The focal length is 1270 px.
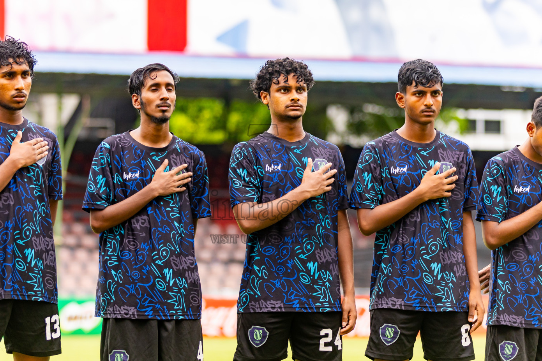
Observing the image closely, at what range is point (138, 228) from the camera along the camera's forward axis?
6.87m

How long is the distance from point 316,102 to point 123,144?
17701 millimetres

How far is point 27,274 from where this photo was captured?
22.9ft

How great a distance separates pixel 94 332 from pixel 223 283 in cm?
640

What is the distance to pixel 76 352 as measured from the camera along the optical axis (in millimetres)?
15251

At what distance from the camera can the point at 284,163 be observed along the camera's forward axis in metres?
7.20

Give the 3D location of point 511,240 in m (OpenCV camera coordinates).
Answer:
(1.37, 0.34, 7.21)

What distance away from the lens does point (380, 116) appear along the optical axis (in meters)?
47.4

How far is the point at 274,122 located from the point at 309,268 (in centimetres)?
94

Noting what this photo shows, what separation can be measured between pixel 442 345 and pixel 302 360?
2.55 ft

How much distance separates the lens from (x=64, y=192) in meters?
26.9

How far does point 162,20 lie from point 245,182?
13015 mm

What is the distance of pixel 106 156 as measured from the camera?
23.0 feet

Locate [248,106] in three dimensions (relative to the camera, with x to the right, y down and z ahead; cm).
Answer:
(-88, -283, 4838)

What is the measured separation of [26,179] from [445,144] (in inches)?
94.8

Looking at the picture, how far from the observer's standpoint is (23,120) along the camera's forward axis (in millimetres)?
7484

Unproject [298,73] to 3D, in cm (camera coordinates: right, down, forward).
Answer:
(16, -62, 735)

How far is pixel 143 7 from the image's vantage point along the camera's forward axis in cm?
1990

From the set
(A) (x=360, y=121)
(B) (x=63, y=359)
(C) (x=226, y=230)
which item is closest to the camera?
(B) (x=63, y=359)

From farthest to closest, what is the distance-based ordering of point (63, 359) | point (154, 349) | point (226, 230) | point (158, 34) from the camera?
point (226, 230), point (158, 34), point (63, 359), point (154, 349)

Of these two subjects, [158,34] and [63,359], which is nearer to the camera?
[63,359]

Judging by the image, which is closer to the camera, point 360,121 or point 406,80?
point 406,80
